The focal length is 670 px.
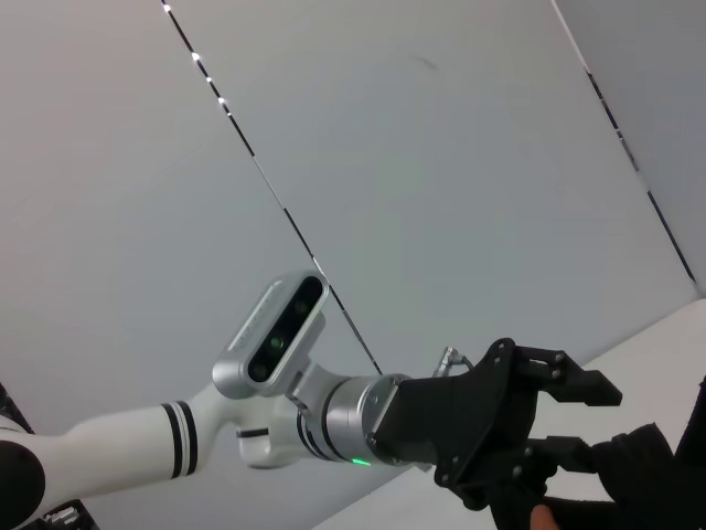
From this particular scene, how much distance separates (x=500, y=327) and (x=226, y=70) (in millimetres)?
459

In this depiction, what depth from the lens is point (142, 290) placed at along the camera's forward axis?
804 millimetres

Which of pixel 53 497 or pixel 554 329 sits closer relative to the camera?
pixel 53 497

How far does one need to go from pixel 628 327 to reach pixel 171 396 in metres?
0.58

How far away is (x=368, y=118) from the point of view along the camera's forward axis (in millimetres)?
811

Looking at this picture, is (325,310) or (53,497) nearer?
(53,497)

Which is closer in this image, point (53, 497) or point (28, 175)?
point (53, 497)

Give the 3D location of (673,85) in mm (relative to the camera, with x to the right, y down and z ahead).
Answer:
(320, -185, 689)

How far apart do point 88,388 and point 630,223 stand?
0.69 m

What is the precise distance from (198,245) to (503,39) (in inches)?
17.55

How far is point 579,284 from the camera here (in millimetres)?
849

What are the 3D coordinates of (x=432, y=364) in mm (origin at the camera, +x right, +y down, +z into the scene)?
(92, 125, 847)

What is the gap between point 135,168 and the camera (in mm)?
791

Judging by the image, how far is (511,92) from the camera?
2.694 ft

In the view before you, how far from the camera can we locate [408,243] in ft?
2.72

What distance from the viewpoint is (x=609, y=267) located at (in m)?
0.85

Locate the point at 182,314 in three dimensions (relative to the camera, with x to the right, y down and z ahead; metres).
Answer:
(-0.216, 0.058, 0.812)

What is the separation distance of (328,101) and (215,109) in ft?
0.44

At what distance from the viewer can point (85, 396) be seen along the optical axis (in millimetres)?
809

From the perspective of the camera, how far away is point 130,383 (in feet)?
2.67

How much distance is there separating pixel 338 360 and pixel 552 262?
0.30 m
